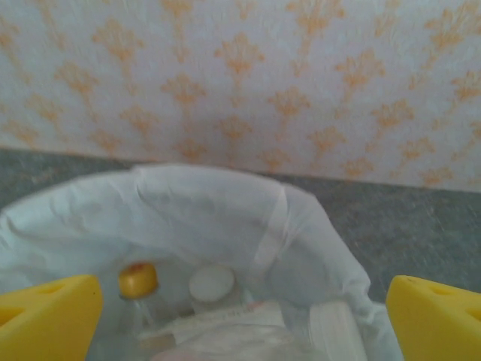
Query: Compute the lateral displacement of the white liner near (226, 211) from the center of the fingertips. (Unit: millimetres) Tell me briefly.
Result: From here, 10 mm to the left.
Query: Relative to the gripper, how far over to the left or right is the white-capped bottle near (211, 284) (millimetres)? Tell me briefly.
Result: 25 mm to the left or so.
Query: Say whether the yellow-capped bottle near (139, 280) is less than 220 mm from the pincer tips. Answer yes or no.
Result: yes
Query: Compute the distance along the gripper's forward axis from the finger tips to the white-capped bottle near (211, 284). (Unit: millimetres) Tell me briefly.
Result: 99 mm.
Query: The white liner near (226, 211): still ahead of the fingertips after they advance 100 mm in the direction they face? Answer yes or no.
Result: no
